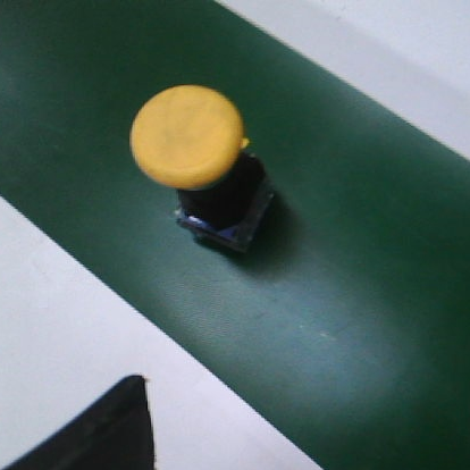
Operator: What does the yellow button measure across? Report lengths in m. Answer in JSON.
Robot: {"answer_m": 0.037}
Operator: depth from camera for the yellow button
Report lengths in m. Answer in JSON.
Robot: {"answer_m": 0.184}
